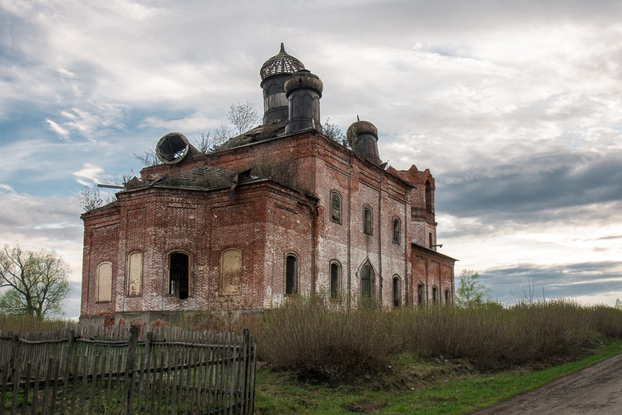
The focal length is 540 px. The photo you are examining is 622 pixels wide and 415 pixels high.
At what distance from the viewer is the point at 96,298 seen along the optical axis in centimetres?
2030

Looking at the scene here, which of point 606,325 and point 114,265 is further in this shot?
point 606,325

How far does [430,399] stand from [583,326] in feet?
38.4

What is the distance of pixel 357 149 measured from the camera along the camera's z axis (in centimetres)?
2881

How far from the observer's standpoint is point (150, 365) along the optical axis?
680 cm

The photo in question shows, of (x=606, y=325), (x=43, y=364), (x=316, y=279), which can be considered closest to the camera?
(x=43, y=364)

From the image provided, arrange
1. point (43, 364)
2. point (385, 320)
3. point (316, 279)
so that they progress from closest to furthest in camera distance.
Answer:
point (43, 364) → point (385, 320) → point (316, 279)

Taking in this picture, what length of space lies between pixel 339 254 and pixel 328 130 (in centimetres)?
639

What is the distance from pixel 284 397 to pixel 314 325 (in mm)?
1829

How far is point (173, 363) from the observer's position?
707cm

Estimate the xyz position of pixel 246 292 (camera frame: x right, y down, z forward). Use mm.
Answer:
(-2112, 2789, 17656)

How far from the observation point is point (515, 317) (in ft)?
53.1

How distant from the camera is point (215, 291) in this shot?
18172 millimetres

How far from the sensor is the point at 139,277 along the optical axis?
58.2 feet

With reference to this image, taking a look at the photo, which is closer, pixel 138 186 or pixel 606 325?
pixel 138 186

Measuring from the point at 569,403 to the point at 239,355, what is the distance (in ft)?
19.9

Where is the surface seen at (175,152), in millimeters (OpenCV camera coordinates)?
(-6286, -2527, 25094)

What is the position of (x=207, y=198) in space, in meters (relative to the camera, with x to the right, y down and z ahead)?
(-3.61, -0.30, 18.86)

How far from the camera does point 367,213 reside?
24406 mm

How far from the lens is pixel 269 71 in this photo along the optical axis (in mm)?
27969

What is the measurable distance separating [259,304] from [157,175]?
20.5 ft

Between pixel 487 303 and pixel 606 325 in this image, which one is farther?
pixel 606 325

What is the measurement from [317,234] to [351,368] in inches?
375
